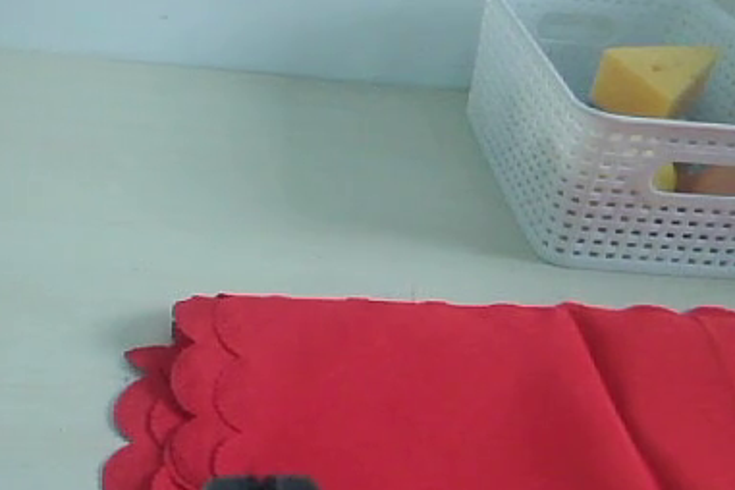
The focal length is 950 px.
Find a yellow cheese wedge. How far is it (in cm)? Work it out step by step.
Location: (639, 80)
Edge pixels: (595, 81), (707, 81)
Span in pixels = 707 − 595 = 112 px
True span ≈ 6.0 cm
Distance = focal length × true span / span in pixels = 950 × 6.0 / 112 = 50.9 cm
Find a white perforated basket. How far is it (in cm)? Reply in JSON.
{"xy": [575, 166], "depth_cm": 46.4}
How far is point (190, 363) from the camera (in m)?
0.39
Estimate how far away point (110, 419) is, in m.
0.37
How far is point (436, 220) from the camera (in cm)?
52.8
